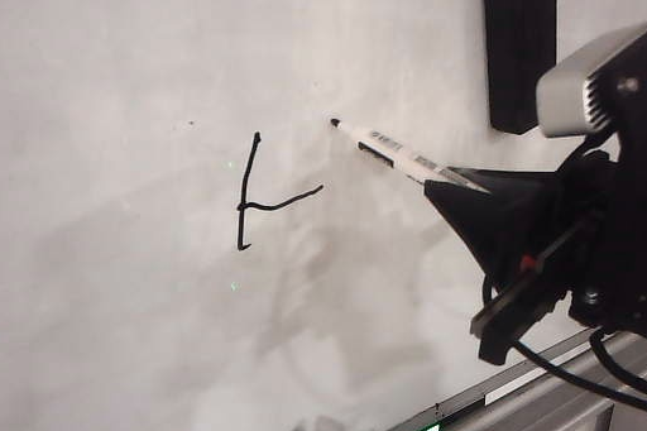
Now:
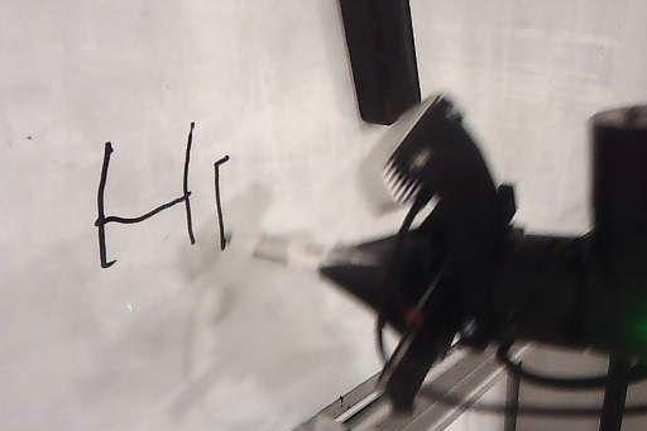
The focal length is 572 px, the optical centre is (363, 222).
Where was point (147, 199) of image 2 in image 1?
[284, 188]
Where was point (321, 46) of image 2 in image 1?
[461, 50]
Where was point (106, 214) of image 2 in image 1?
[248, 199]
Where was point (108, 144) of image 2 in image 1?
[257, 134]
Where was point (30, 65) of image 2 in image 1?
[200, 55]
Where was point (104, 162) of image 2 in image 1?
[251, 150]
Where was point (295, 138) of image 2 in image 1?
[424, 141]
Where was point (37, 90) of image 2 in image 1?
[203, 79]
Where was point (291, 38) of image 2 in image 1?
[433, 41]
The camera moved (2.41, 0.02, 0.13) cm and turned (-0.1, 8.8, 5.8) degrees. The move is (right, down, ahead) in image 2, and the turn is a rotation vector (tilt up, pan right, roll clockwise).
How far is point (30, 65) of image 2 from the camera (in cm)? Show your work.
Match in image 1: (200, 55)
Lens distortion: small
With the camera's turn undone = (200, 55) rotated by (0.1, -8.8, -5.8) degrees = (82, 67)
Parallax in x = 82 - 30 = 52 px
Pixels from centre = 82 - 363 = -281 px
Depth = (focal length × move right - pixels from centre × move ahead) / parallax = (572 × 2.41 - (-281) × 0.13) / 52 = (1378.52 - (-36.53)) / 52 = 1415.05 / 52 = 27.2 cm
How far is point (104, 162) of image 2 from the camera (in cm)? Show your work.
Match in image 1: (251, 150)
Lens distortion: small
With the camera's turn undone = (251, 150) rotated by (0.1, -8.8, -5.8) degrees = (149, 163)
Parallax in x = 149 - 104 = 45 px
Pixels from centre = 149 - 363 = -214 px
Depth = (focal length × move right - pixels from centre × move ahead) / parallax = (572 × 2.41 - (-214) × 0.13) / 45 = (1378.52 - (-27.82)) / 45 = 1406.34 / 45 = 31.3 cm
